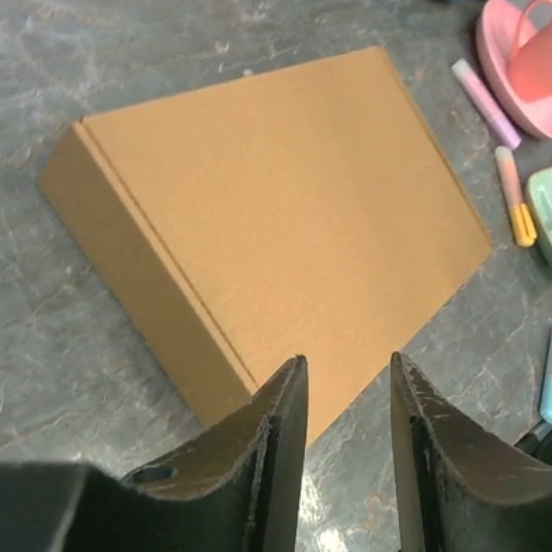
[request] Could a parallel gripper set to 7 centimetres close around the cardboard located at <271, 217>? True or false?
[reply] False.
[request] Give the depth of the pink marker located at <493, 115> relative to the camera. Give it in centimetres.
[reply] About 62.2 centimetres.
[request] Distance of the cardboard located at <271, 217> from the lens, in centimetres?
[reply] Its depth is about 29.2 centimetres.
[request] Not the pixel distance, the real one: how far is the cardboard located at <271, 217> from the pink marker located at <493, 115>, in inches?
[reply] I get 16.6 inches.
